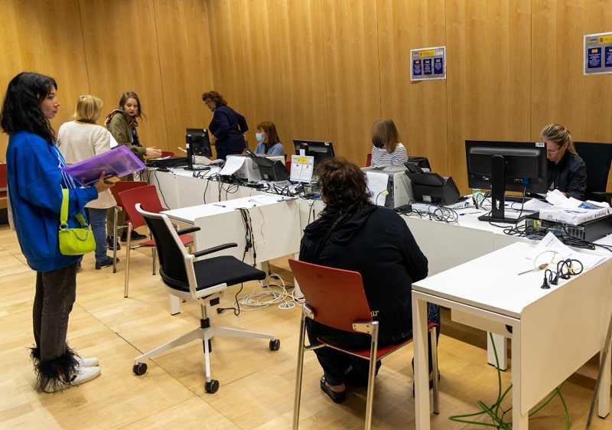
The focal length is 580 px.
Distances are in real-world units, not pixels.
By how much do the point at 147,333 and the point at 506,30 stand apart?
398 cm

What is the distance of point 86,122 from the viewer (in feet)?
15.8

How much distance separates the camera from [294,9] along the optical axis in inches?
288

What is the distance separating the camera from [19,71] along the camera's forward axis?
24.3 ft

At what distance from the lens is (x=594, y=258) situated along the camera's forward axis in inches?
89.4

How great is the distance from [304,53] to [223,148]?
5.25 ft

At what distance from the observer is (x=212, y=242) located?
3.68m

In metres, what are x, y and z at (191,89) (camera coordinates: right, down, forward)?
(-1.77, -1.94, 8.90)

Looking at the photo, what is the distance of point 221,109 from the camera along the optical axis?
23.1 feet

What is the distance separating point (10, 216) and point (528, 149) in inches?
105

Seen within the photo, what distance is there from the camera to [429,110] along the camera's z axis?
5949mm

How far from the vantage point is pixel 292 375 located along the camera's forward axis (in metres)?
2.95

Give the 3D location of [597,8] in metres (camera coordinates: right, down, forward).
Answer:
(2.28, -1.61, 4.51)

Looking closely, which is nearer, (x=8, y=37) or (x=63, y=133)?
(x=63, y=133)

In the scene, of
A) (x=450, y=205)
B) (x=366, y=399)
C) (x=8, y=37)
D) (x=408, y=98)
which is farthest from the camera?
(x=8, y=37)

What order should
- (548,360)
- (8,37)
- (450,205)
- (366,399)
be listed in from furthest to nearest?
1. (8,37)
2. (450,205)
3. (366,399)
4. (548,360)

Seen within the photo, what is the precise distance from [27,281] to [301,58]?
4285mm

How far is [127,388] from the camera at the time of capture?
2.91 metres

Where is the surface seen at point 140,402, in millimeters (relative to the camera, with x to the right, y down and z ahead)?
(-794, 900, 2760)

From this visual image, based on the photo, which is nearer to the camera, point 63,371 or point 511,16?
point 63,371

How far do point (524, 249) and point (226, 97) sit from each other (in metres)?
6.99

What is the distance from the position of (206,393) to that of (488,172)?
1.96 meters

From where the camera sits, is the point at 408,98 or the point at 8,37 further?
the point at 8,37
